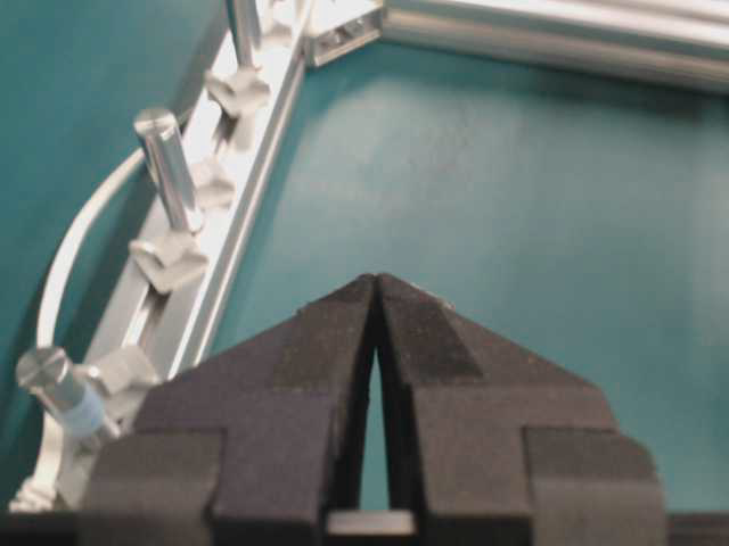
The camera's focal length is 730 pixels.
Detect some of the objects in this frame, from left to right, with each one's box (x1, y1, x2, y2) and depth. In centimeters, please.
white cable: [36, 149, 144, 347]; 27.8 cm
white plastic clip: [129, 231, 207, 295]; 24.8 cm
silver metal peg: [134, 108, 204, 233]; 21.4 cm
white plastic clip: [191, 158, 236, 209]; 26.5 cm
white plastic clip: [205, 67, 270, 118]; 28.8 cm
silver metal peg: [226, 0, 262, 68]; 27.6 cm
white plastic clip: [261, 0, 297, 47]; 30.7 cm
aluminum rail: [383, 0, 729, 93]; 32.2 cm

